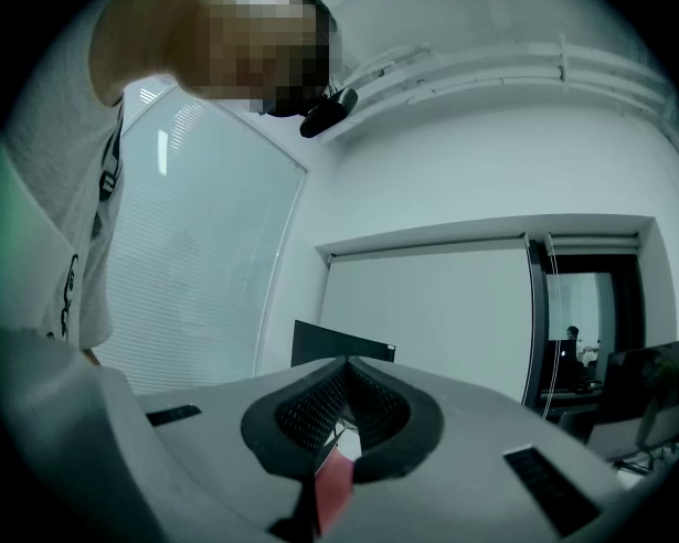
> Estimate how far the point at x=357, y=299 lies from the point at x=320, y=220 in the physical scene. (Unit: inches)
31.2 in.
> How far away from the viewer does the point at x=347, y=135 sit, in inches?
70.1 in.
> Estimate the distance from the camera to the point at x=409, y=234. (Unit: inches)
36.4 in.
> If I'm looking through this camera, how far away is the point at x=414, y=359, in inches?
31.2 in.
> For this image, determine the depth of the point at x=254, y=343. (Unit: inches)
39.0 in.
> Is the point at x=320, y=220 at less than 87 in from the camera? Answer yes or no.
Yes.
> Work out how far the point at x=357, y=299 is from the camera's viewpoint. (Unit: inches)
45.1 in.
